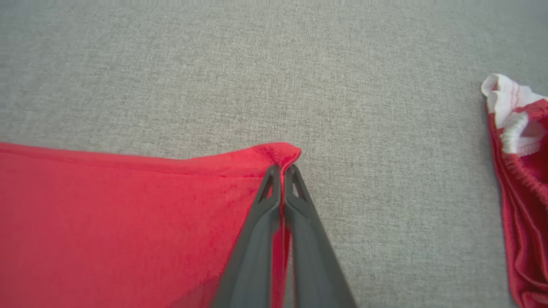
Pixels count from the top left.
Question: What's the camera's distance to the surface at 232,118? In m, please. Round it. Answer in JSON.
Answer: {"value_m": 0.13}

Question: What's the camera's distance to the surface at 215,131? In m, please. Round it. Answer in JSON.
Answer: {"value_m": 0.12}

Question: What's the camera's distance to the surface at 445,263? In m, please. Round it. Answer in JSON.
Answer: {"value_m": 0.11}

